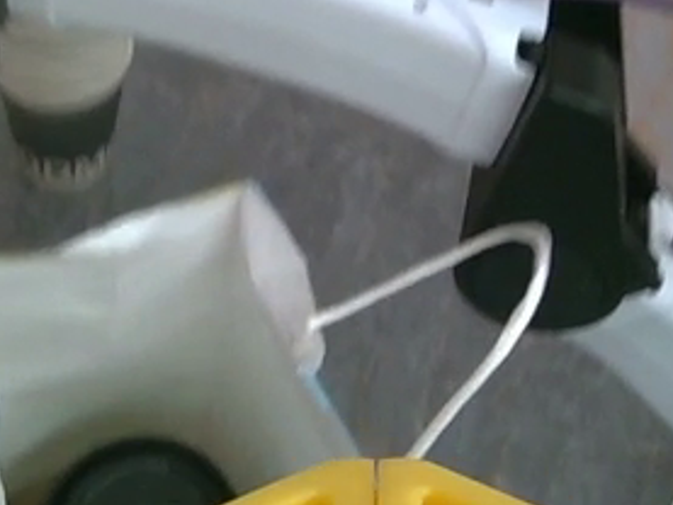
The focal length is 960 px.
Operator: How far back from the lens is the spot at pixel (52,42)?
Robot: Around 544 mm.
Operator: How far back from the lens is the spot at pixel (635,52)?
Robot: Around 795 mm.
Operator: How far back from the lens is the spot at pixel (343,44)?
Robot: Around 317 mm.
